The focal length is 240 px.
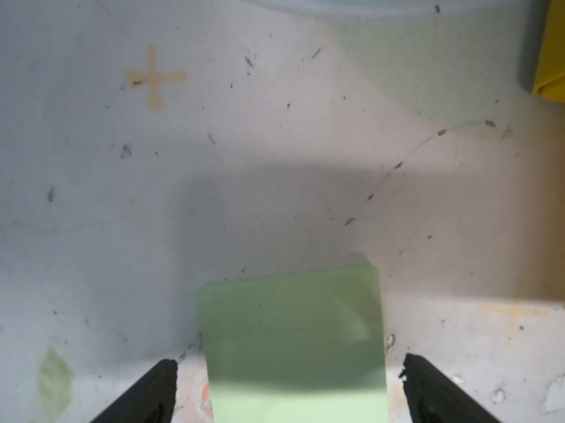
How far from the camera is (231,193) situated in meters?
0.103

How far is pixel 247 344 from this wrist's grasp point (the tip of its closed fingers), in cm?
2.3

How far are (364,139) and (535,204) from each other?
0.269ft

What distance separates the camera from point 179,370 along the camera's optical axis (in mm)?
105

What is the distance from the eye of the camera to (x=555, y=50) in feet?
0.293

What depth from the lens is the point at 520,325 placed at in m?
0.104

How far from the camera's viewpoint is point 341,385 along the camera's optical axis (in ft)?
0.341

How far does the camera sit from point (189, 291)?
10.4 centimetres

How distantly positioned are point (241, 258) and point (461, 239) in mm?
98

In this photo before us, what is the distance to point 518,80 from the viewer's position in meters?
0.101

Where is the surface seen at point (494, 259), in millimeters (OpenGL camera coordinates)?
(96, -21, -103)

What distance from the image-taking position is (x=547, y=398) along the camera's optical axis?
10.5 cm

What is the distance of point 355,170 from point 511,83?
0.074 meters

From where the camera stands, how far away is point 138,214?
10.3 cm

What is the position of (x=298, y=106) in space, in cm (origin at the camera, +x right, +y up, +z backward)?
(0.7, 4.0, -10.2)

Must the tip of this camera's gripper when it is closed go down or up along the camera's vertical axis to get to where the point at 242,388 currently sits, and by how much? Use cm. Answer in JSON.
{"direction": "down", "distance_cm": 1.9}

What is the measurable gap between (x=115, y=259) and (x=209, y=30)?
0.097 meters

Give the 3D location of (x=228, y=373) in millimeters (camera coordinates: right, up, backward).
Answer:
(-24, -68, -104)

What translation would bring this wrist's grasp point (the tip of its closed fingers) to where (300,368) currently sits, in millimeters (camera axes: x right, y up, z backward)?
(5, -11, -12)

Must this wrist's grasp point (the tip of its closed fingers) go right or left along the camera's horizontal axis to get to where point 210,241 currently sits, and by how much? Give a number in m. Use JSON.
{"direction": "left", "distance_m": 0.034}

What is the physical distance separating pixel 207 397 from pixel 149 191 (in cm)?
9.0

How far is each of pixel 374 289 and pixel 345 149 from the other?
59 millimetres
